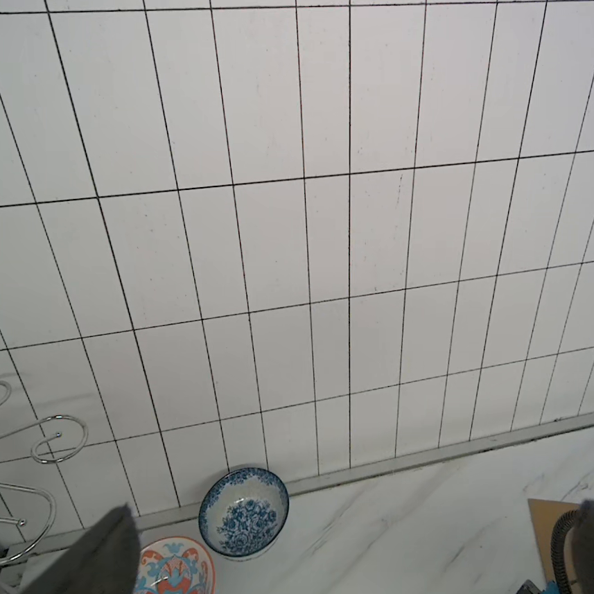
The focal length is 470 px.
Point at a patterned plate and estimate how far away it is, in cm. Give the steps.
Pixel: (246, 503)
Endpoints: (209, 490), (277, 533)
Size in pixels = sqrt((277 - 209)^2 + (533 - 490)^2) = 80 px
Physical size ≈ 10.8 cm
Distance from the camera = focal length * physical size / size in pixels = 470 * 10.8 / 80 = 63.5 cm
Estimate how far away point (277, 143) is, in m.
0.48
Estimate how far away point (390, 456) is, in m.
0.76
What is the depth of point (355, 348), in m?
0.64
